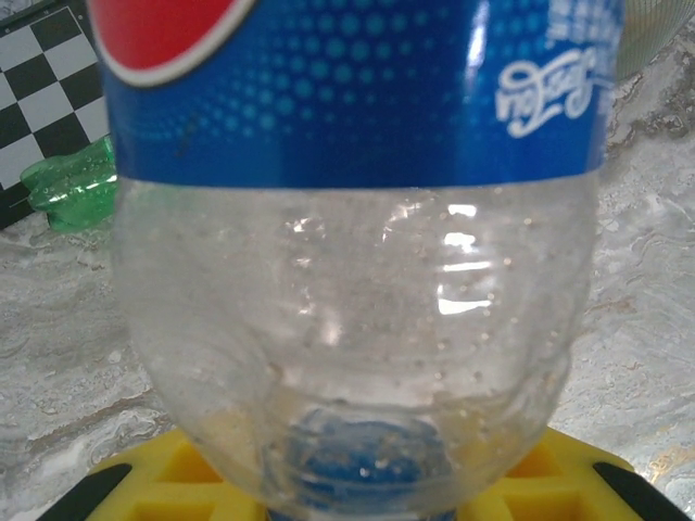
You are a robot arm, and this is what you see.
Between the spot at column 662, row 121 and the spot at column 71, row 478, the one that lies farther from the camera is the spot at column 662, row 121.
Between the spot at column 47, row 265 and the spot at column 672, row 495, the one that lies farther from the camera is the spot at column 47, row 265.
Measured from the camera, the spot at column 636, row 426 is thirty-two centimetres away.
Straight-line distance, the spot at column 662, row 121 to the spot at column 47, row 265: fifty-eight centimetres.
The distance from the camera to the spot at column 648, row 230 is thirty-six centimetres.
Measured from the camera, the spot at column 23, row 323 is thirty-six centimetres away.
